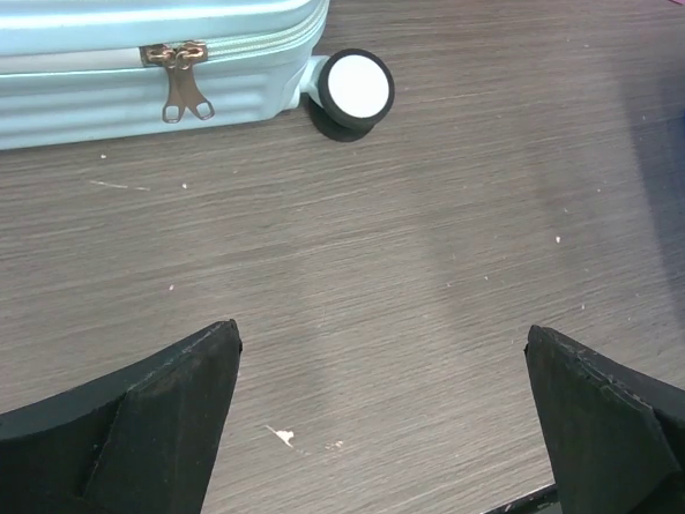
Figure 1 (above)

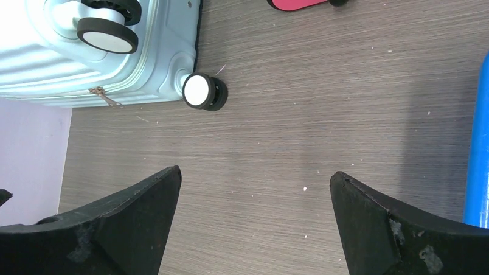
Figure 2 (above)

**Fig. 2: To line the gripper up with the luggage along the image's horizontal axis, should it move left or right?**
left

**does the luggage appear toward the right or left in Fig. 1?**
left

